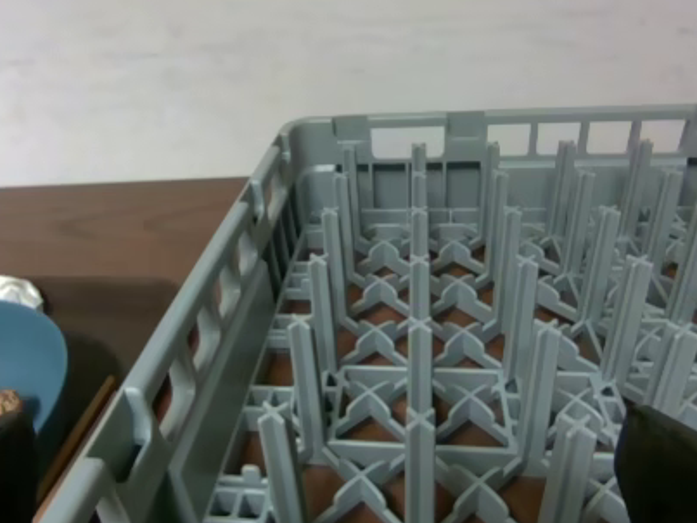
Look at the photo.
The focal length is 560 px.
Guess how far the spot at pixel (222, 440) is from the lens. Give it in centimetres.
About 28.0 cm.
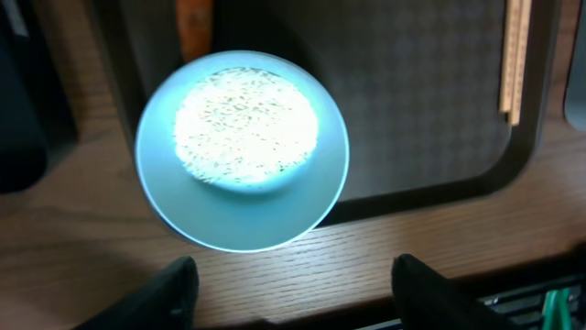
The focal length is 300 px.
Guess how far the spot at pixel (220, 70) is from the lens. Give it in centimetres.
About 17.3 cm.
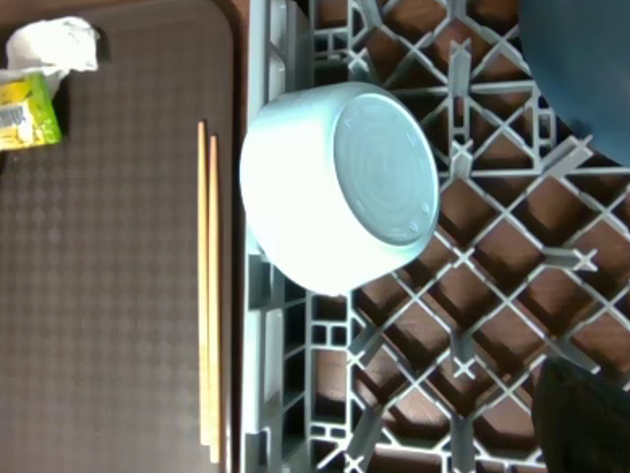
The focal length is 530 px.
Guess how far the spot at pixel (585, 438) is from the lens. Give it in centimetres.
About 8.1 cm.
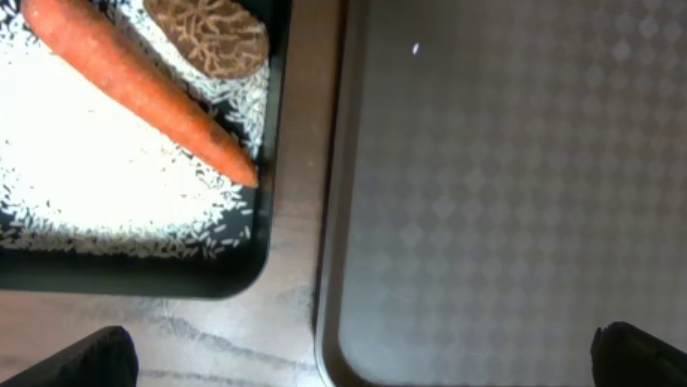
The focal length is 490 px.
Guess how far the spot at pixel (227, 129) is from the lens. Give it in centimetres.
About 26.4 cm.
